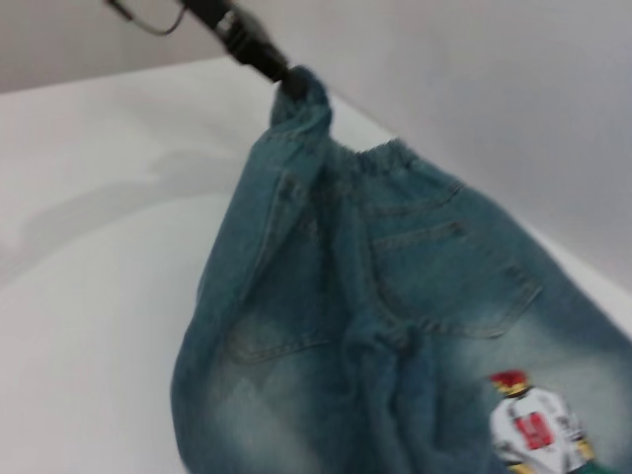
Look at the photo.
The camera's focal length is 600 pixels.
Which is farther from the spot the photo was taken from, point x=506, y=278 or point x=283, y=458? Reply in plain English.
Point x=506, y=278 is further.
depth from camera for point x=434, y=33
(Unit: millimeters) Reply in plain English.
599 mm from the camera.
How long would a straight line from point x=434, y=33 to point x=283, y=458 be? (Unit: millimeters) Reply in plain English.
Close to 432 mm.
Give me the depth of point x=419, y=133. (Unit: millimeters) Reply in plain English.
666 mm from the camera.
